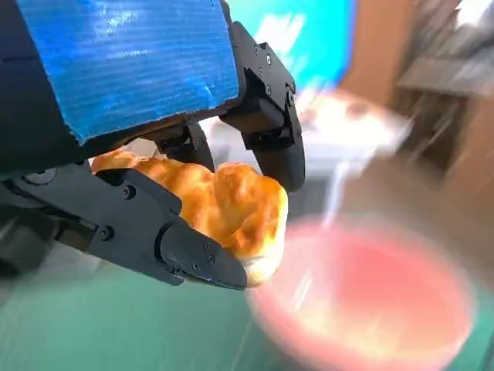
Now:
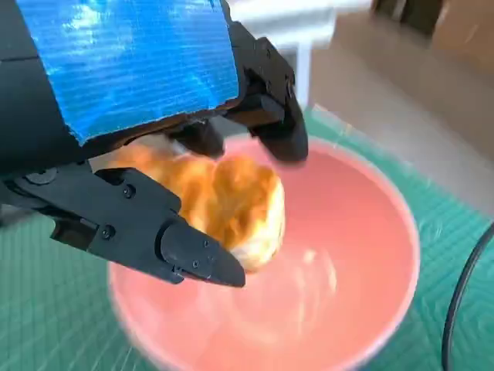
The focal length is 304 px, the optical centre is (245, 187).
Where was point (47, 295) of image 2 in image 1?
[136, 347]
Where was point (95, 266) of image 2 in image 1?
[175, 330]
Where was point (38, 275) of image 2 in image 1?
[128, 331]
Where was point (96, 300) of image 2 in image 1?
[179, 357]
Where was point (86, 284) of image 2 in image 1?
[168, 343]
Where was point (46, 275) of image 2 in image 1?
[134, 332]
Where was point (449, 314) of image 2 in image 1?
out of view
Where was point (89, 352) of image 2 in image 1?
out of view
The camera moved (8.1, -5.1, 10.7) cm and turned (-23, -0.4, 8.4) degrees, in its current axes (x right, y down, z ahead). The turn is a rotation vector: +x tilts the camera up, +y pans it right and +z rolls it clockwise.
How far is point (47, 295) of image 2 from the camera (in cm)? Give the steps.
Match in image 1: (136, 347)
Lens distortion: small
Without the rotation = (136, 347) rotated by (23, 0.4, -8.4) degrees = (164, 224)
Disparity in x = 164 − 47 = 117 px
Pixels from centre = 164 − 245 = -81 px
Depth = (focal length × move right − pixels from centre × move ahead) ÷ disparity = (304 × 8.1 − (-81) × 10.7) ÷ 117 = (2462.4 − (-866.7)) ÷ 117 = 3329.1 ÷ 117 = 28.5 cm
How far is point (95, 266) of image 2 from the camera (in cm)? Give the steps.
Match in image 1: (175, 330)
Lens distortion: small
Without the rotation = (175, 330) rotated by (23, 0.4, -8.4) degrees = (195, 206)
Disparity in x = 195 − 95 = 100 px
Pixels from centre = 195 − 245 = -50 px
Depth = (focal length × move right − pixels from centre × move ahead) ÷ disparity = (304 × 8.1 − (-50) × 10.7) ÷ 100 = (2462.4 − (-535)) ÷ 100 = 2997.4 ÷ 100 = 30.0 cm
